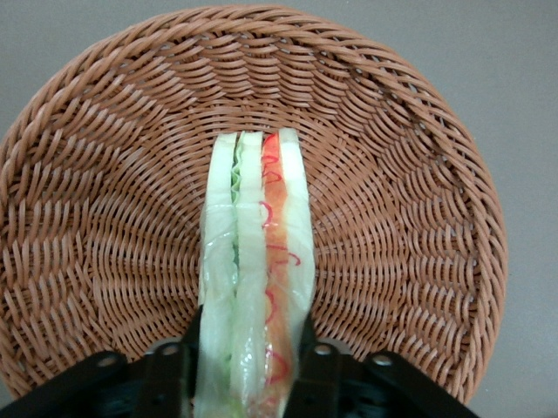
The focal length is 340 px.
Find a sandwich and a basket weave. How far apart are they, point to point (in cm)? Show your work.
Sandwich: at (255, 260), depth ~ 15.4 cm
Basket weave: at (402, 219), depth ~ 22.2 cm
Difference in the image plane ~ 9.3 cm
Depth difference = 22.2 - 15.4 = 6.8 cm
Total distance = sqrt(difference in the image plane**2 + depth difference**2) = sqrt(9.3**2 + 6.8**2) = 11.5 cm
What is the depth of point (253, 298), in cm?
14.6
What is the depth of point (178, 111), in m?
0.21
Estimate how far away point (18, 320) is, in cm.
19.6
